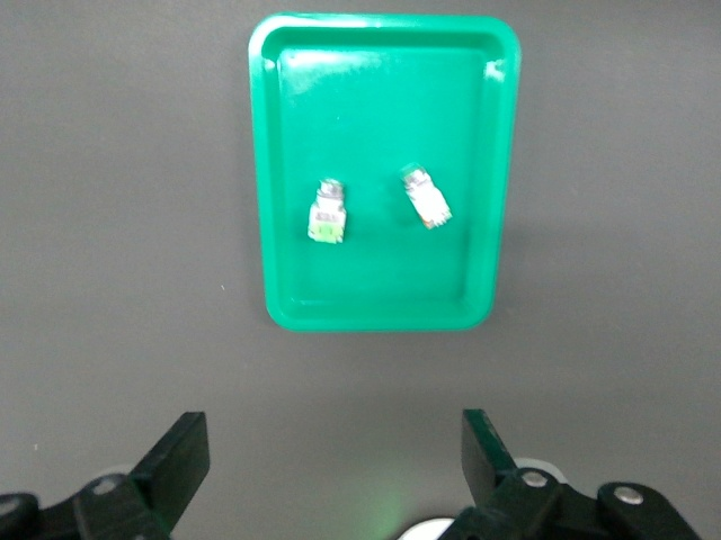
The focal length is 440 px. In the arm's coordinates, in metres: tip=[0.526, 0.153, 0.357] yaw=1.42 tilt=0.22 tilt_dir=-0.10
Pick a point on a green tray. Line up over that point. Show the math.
Green tray: at (362, 96)
Where the gripper would land: (350, 234)
Offset right in the image ≈ 0.017 m
Offset up in the image ≈ 0.149 m
Image right, in the arm's axes = (cos(yaw), sin(yaw)) = (cos(1.42), sin(1.42)) = (0.150, 0.989)
Image up, in the arm's axes = (-sin(yaw), cos(yaw)) = (-0.989, 0.150)
Move = offset right × image right + offset up × image up = 0.017 × (0.150, 0.989) + 0.149 × (-0.989, 0.150) = (-0.145, 0.039) m
Target = tip + move = (0.526, 0.153) + (-0.145, 0.039) = (0.381, 0.192) m
Distance to move = √((-0.145)² + 0.039²) = 0.150 m
Lined up to begin with (within 0.02 m)? 0.150 ≥ 0.02, so no
